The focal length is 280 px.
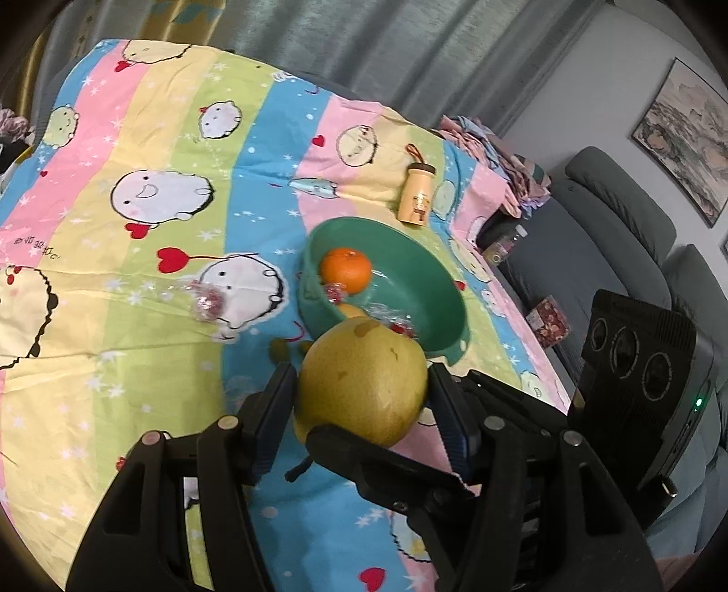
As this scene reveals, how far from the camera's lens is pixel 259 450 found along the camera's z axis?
70 millimetres

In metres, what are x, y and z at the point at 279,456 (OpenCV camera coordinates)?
(-0.070, 0.130, 0.194)

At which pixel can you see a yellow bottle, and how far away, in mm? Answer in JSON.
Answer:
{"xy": [417, 200], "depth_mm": 564}

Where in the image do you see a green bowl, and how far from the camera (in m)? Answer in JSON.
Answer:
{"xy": [436, 291], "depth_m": 0.377}

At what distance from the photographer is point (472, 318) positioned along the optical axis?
1.584ft

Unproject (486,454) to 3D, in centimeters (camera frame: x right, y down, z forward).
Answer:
(3.6, 4.7, 6.8)

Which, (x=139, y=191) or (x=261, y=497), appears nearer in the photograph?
(x=261, y=497)

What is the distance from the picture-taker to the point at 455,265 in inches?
23.92

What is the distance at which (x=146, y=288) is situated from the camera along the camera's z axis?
0.218m

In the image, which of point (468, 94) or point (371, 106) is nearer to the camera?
point (371, 106)

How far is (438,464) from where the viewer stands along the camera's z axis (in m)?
0.250

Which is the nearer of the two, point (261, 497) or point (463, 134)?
point (261, 497)

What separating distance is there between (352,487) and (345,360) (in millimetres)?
165

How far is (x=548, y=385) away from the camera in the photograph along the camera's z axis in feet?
1.704

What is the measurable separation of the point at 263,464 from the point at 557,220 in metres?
1.043

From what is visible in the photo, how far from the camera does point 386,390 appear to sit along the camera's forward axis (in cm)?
9.7

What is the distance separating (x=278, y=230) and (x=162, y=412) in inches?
11.22

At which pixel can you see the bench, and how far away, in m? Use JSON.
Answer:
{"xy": [136, 364], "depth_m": 0.173}

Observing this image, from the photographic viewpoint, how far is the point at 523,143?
44.27 inches

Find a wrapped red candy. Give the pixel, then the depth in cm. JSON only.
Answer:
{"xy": [207, 302], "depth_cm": 22.8}

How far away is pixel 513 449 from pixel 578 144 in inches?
57.88
